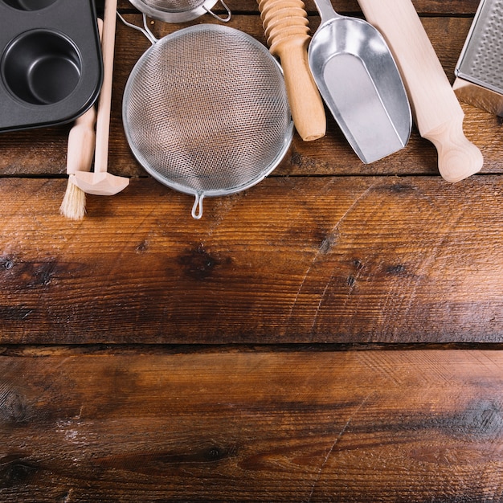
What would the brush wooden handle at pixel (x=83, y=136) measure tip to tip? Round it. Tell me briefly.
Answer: Probably 5 in.
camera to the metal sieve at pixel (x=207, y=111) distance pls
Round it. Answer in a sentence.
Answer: Its depth is about 25 in.
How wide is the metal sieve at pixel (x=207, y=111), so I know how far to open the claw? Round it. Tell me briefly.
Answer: The metal sieve at pixel (x=207, y=111): about 6 in.
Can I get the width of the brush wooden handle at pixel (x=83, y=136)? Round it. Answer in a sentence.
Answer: I'd estimate 1 in.
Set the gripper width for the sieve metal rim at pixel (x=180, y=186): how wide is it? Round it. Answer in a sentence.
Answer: It's about 6 in across.
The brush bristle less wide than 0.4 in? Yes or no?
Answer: No.
